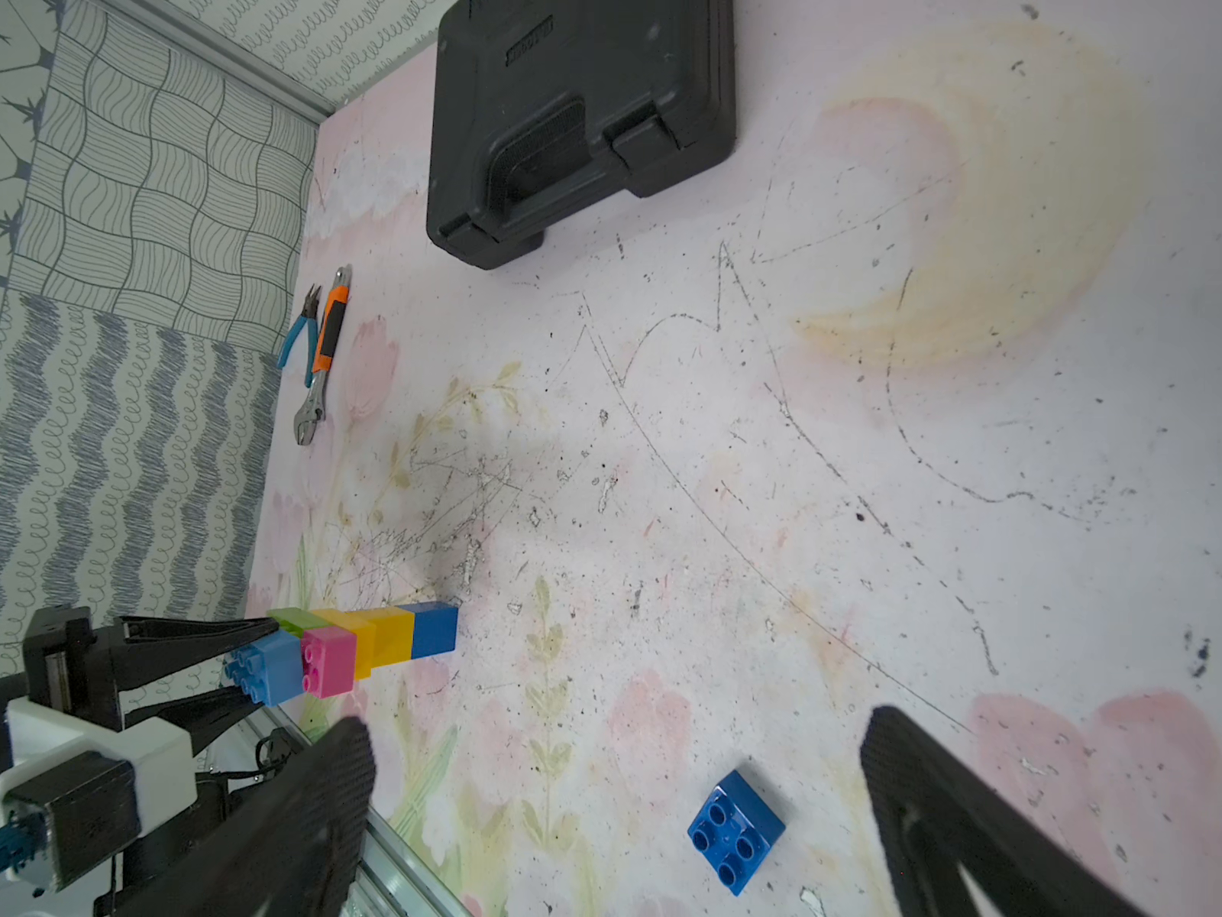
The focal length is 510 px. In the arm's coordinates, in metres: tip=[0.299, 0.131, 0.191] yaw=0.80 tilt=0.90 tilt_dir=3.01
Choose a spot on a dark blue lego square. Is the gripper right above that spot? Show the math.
Dark blue lego square: pixel (738, 826)
Where the gripper would land: (847, 641)
Error right in the picture: about -0.051 m
Error up in the picture: about -0.079 m
Picture right, in the arm's axes = (cos(yaw), sin(yaw)) = (cos(0.80), sin(0.80)) = (0.697, 0.717)
Picture up, in the arm's axes = (-sin(yaw), cos(yaw)) = (-0.717, 0.697)
Move = error right * picture right + error up * picture up = -0.051 * (0.697, 0.717) + (-0.079) * (-0.717, 0.697) = (0.021, -0.092) m
Target = tip + move = (0.299, 0.131) + (0.021, -0.092) = (0.320, 0.039) m
Distance to move = sqrt(0.021^2 + (-0.092)^2) = 0.094 m
Lined up (within 0.02 m)? 0.094 >= 0.02, so no
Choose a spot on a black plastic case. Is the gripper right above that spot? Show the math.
Black plastic case: pixel (585, 93)
Where the gripper would land: (847, 641)
Error right in the picture: about -0.100 m
Error up in the picture: about 0.277 m
Picture right, in the arm's axes = (cos(yaw), sin(yaw)) = (cos(0.80), sin(0.80)) = (0.697, 0.717)
Picture up, in the arm's axes = (-sin(yaw), cos(yaw)) = (-0.717, 0.697)
Move = error right * picture right + error up * picture up = -0.100 * (0.697, 0.717) + 0.277 * (-0.717, 0.697) = (-0.268, 0.121) m
Target = tip + move = (0.299, 0.131) + (-0.268, 0.121) = (0.031, 0.252) m
Distance to move = sqrt((-0.268)^2 + 0.121^2) = 0.294 m
Lined up (within 0.02 m)? 0.294 >= 0.02, so no
